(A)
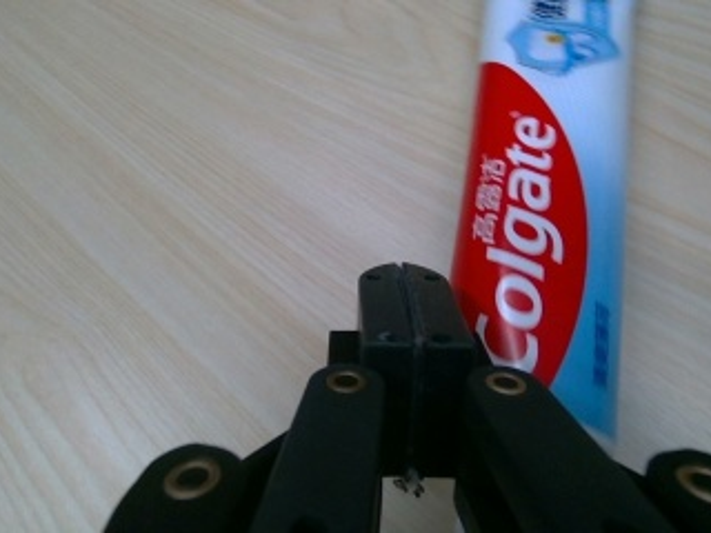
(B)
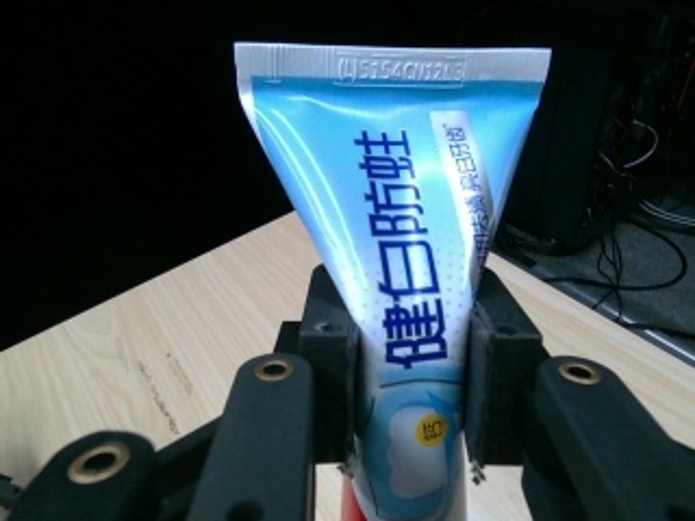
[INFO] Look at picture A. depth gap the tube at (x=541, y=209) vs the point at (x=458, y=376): 0.045 meters.
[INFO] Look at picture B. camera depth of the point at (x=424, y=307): 0.083 meters.
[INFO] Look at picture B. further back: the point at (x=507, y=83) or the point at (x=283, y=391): The point at (x=507, y=83).
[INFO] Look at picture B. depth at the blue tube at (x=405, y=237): 0.085 meters.
